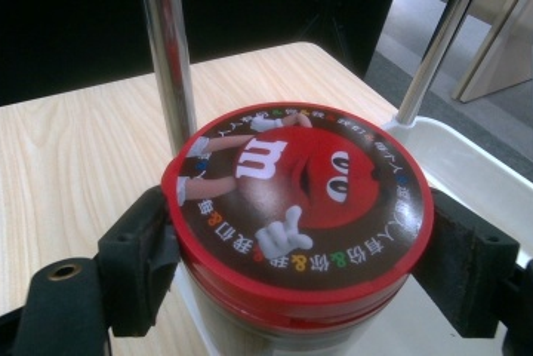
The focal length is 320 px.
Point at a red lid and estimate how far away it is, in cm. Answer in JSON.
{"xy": [296, 189], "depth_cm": 8.0}
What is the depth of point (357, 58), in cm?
132.2
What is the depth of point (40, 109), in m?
0.338
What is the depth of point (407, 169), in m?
0.086
